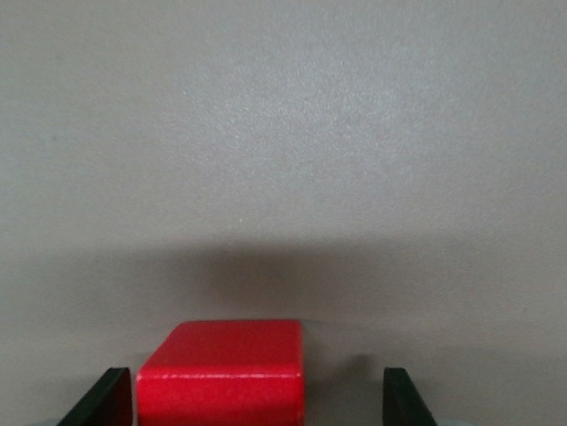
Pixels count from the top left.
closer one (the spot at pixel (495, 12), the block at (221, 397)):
the block at (221, 397)
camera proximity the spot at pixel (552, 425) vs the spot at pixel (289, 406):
the spot at pixel (289, 406)
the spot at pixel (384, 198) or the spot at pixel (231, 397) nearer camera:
the spot at pixel (231, 397)
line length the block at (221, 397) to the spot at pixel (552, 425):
13.3cm
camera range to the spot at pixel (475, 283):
16.2cm
